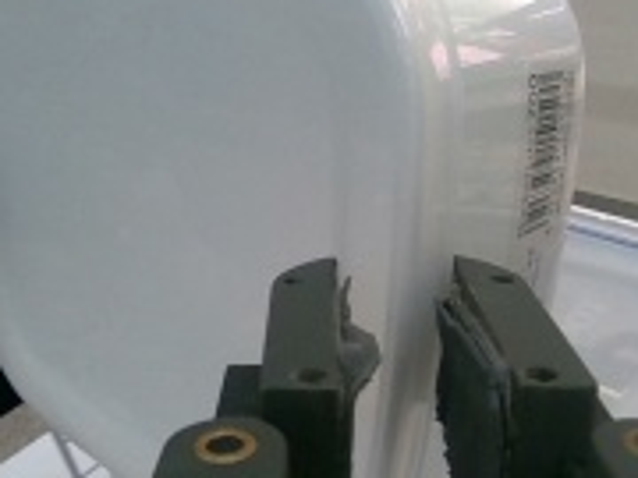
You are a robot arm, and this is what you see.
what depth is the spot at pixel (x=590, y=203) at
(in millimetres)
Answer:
about 1851 millimetres
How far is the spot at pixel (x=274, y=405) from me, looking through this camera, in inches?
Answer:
about 2.9 inches
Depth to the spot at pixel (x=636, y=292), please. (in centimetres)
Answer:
about 21.4 centimetres
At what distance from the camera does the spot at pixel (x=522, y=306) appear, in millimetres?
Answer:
about 90 millimetres
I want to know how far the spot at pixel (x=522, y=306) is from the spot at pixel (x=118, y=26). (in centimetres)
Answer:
about 9.6 centimetres
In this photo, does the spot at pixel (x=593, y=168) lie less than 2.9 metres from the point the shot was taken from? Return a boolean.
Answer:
true
